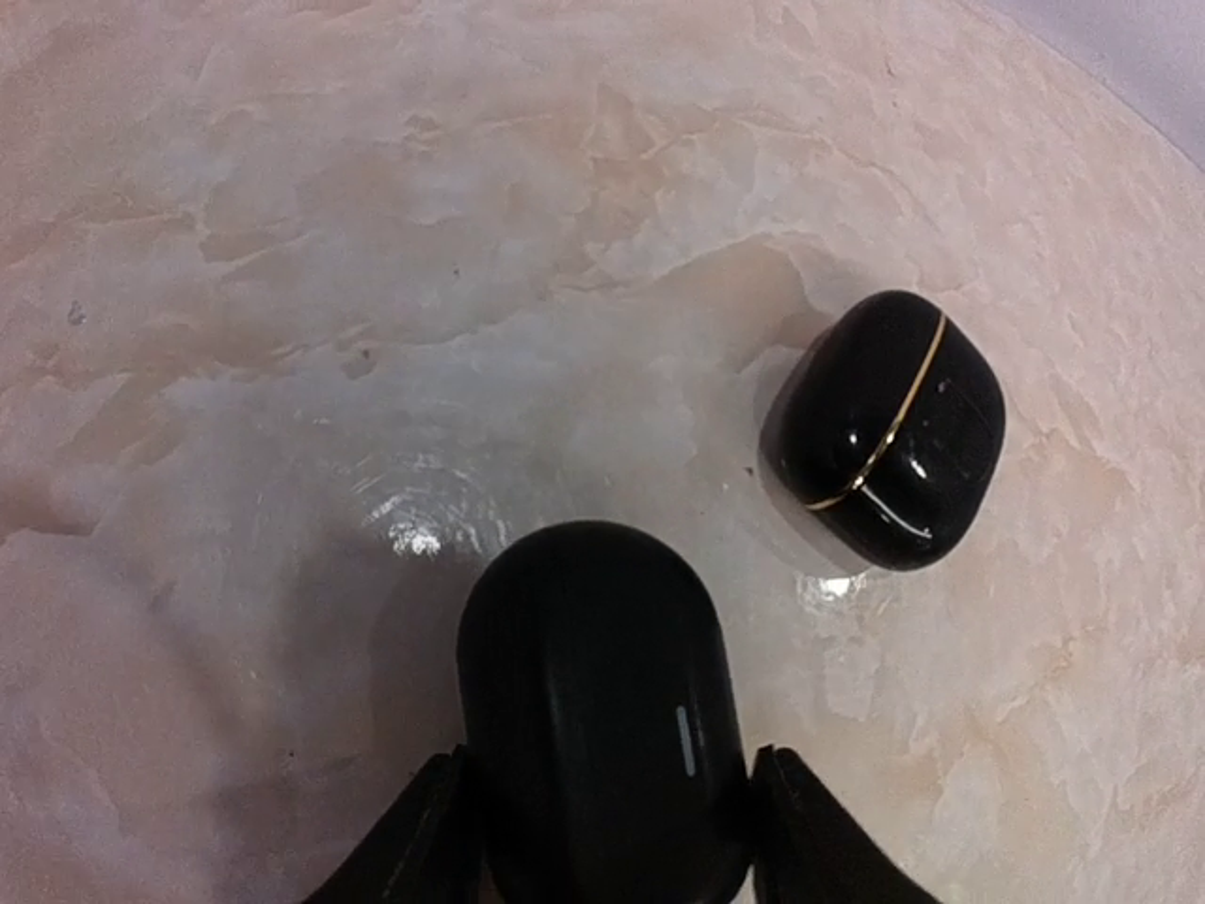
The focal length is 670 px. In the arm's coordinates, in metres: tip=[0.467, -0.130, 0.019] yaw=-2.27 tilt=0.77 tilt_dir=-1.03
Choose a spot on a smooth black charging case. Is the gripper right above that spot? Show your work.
Smooth black charging case: at (599, 707)
Spot straight below the gripper: (612, 782)
Gap right in the picture ≈ -0.007 m
Gap up in the picture ≈ 0.014 m
Picture right, in the arm's axes = (cos(yaw), sin(yaw)) = (cos(-2.27), sin(-2.27)) = (-0.644, -0.765)
Picture up, in the arm's axes = (-sin(yaw), cos(yaw)) = (0.765, -0.644)
Move = gap right * picture right + gap up * picture up = -0.007 * (-0.644, -0.765) + 0.014 * (0.765, -0.644) = (0.015, -0.004) m
Goal = tip + move = (0.467, -0.130) + (0.015, -0.004) = (0.482, -0.134) m
Distance to move = sqrt(0.015^2 + (-0.004)^2) = 0.016 m
Lined up (within 0.02 m)? 0.016 < 0.02, so yes
